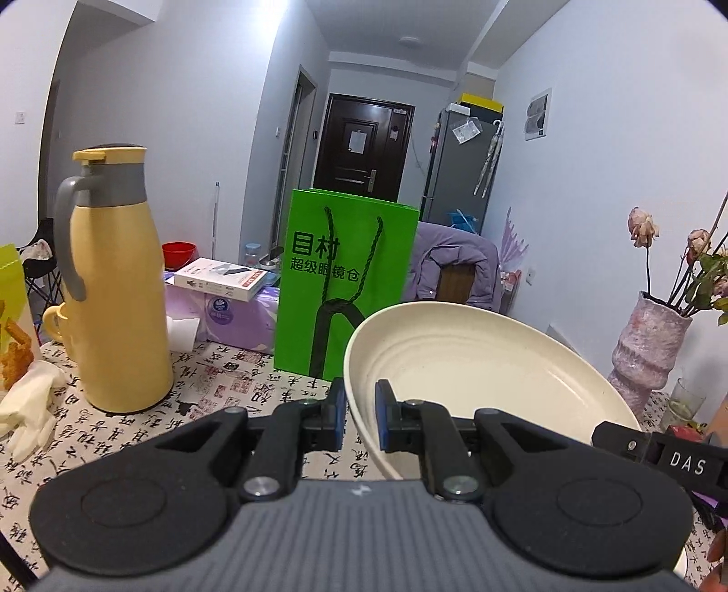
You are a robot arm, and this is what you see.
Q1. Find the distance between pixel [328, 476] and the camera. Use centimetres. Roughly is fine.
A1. 35

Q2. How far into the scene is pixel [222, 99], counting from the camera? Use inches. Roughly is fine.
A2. 89

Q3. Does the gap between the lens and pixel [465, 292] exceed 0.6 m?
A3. yes

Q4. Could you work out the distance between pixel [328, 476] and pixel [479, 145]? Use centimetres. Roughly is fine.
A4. 306

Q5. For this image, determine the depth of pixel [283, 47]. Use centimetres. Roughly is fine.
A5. 231

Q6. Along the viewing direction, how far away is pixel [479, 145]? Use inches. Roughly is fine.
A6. 107

